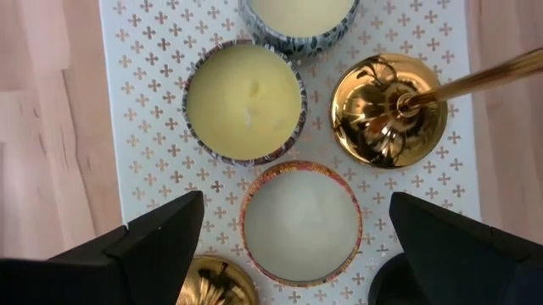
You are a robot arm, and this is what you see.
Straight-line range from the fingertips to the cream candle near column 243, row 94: 6.0 cm.
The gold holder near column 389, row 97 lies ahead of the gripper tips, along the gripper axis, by 5.2 cm.
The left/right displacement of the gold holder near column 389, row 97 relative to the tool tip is 5.1 cm right.
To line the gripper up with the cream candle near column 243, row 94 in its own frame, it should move 2.5 cm left and 3.8 cm up.
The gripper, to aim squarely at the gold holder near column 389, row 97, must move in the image up.
